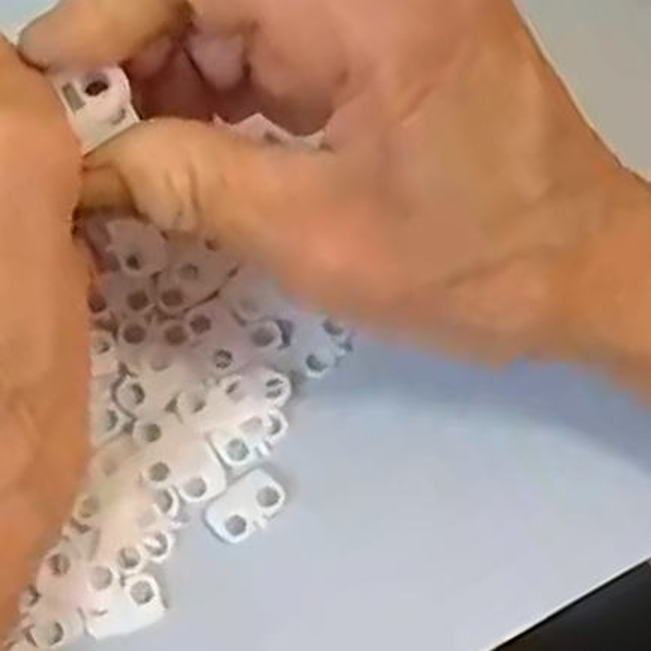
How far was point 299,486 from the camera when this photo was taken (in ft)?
0.822

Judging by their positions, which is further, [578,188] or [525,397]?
[525,397]

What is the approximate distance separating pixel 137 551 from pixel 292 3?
0.123 meters

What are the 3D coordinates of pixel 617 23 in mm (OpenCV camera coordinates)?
(76, -79, 306)

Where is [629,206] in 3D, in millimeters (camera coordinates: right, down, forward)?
(56, -21, 211)

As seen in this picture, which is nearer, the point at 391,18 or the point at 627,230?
the point at 391,18

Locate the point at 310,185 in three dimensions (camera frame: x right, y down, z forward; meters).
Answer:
(-0.003, -0.025, 0.202)

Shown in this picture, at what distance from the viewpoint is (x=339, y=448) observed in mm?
254

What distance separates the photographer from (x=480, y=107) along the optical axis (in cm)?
19.2

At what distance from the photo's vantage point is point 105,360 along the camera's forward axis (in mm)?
254

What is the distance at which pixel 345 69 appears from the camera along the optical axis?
188 mm

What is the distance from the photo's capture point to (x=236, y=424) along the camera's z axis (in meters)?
0.251

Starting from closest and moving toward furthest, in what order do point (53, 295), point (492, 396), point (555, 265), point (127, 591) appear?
1. point (53, 295)
2. point (555, 265)
3. point (127, 591)
4. point (492, 396)

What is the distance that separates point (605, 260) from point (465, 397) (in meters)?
0.062

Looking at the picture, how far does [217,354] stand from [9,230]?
0.089 meters

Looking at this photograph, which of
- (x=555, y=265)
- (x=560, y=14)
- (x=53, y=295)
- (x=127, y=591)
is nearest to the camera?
(x=53, y=295)

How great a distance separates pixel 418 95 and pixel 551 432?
4.09 inches

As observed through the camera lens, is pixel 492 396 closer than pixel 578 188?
No

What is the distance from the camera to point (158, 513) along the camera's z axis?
0.794ft

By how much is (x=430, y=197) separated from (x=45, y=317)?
2.77 inches

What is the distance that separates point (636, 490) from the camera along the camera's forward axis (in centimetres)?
26.2

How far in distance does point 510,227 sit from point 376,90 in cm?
3.5

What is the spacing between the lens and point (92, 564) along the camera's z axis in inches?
9.19
